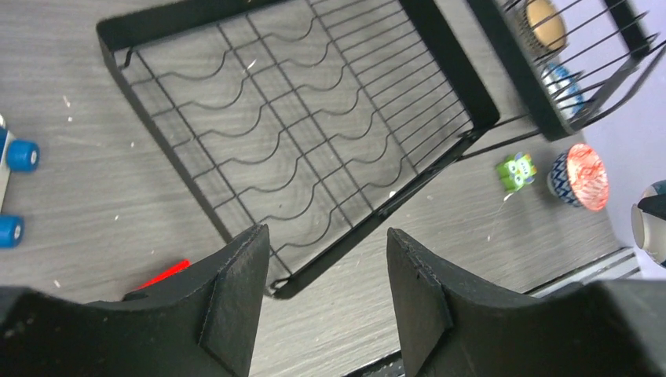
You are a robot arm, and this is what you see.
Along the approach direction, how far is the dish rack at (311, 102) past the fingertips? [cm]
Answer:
28.0
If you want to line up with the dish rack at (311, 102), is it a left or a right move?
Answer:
left
